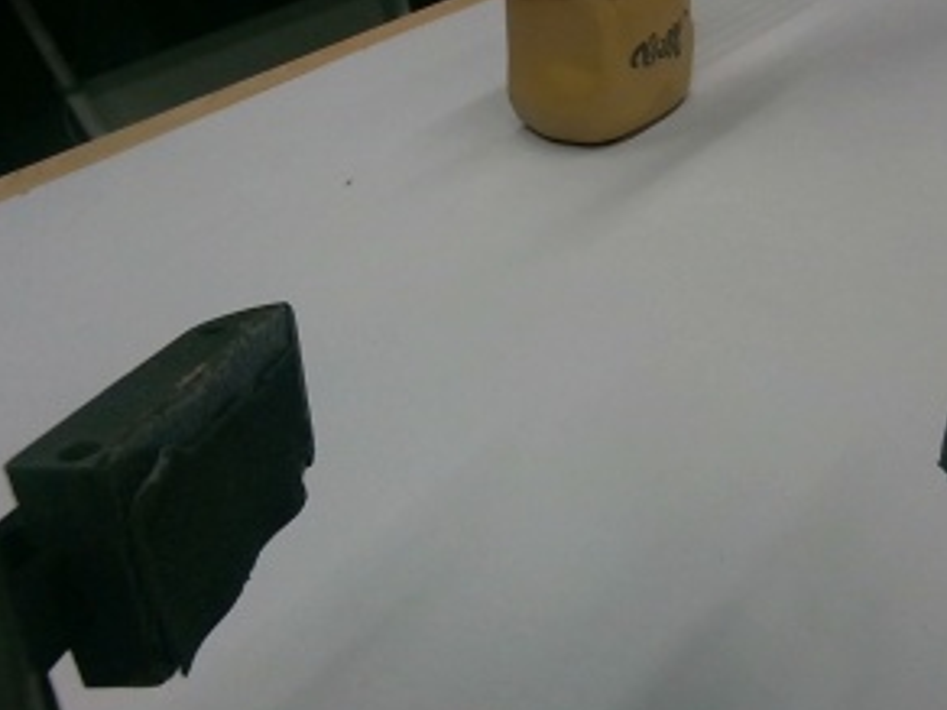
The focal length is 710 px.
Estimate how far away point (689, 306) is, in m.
0.22
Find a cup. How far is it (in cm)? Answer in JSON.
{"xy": [598, 53], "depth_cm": 27.2}
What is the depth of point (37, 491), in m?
0.06
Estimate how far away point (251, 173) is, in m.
0.33
